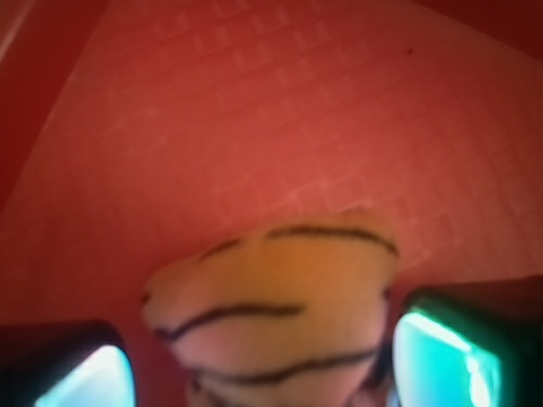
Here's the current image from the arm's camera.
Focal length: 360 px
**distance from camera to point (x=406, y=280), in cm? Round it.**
9

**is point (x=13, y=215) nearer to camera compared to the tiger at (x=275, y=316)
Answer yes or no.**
No.

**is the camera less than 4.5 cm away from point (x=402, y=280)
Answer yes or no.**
No.

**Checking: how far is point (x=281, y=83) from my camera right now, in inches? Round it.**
4

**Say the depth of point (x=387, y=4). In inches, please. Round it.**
4

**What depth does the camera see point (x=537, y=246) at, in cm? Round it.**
9

